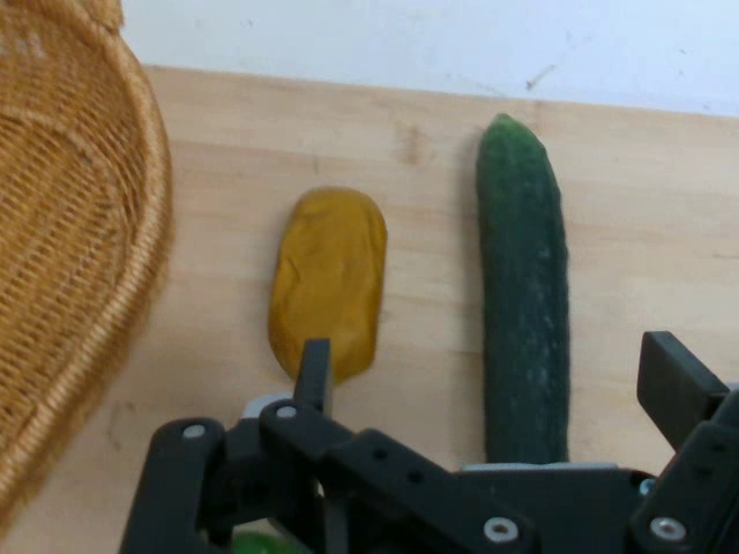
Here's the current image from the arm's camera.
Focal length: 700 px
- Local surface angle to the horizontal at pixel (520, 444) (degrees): 9°
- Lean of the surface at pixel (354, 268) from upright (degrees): 82°
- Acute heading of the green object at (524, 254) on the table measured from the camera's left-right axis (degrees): 89°
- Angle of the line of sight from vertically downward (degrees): 18°
